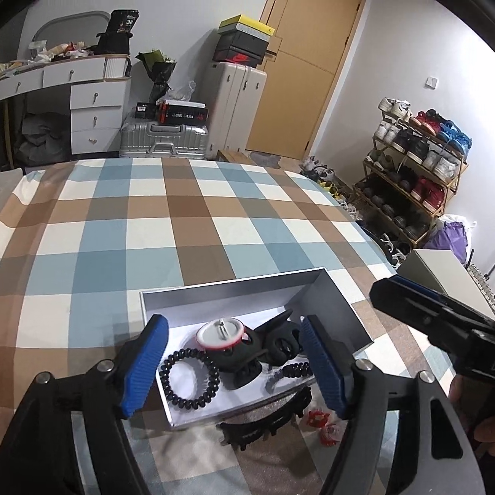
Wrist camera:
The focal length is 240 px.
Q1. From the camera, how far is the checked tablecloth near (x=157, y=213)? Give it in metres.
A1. About 0.332 m.

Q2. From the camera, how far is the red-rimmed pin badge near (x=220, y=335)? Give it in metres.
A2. About 0.186 m.

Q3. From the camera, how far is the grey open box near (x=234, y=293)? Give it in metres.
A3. About 0.205 m.

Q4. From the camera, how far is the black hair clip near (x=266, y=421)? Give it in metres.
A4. About 0.161 m.

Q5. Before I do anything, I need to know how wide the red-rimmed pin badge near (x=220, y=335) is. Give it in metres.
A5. Close to 0.041 m.

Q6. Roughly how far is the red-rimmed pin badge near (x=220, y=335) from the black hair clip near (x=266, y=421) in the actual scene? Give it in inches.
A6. That's roughly 3.4 in.

